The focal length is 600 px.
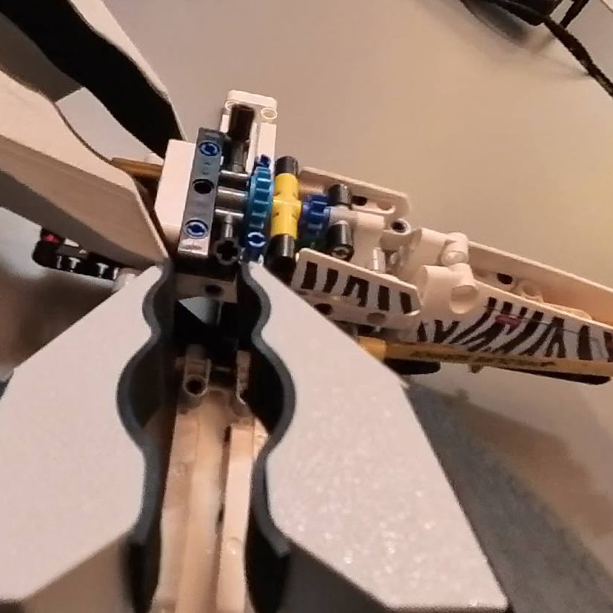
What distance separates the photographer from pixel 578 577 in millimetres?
72

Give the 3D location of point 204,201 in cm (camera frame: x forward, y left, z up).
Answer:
(15.8, 2.9, 2.8)

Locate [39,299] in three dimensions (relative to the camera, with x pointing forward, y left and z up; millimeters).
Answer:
(181, 88, 2)

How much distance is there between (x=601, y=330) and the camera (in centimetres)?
20.2

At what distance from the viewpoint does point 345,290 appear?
16.9 cm

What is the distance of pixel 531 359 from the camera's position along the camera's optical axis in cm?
20.4

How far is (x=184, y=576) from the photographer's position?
5.91 inches

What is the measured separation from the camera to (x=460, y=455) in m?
0.086

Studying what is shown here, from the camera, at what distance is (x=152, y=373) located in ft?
0.328

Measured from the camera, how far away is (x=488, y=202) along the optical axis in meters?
0.322

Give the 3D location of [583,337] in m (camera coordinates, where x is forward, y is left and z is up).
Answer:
(0.202, -0.082, -0.010)

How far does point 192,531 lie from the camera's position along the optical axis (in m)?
0.157
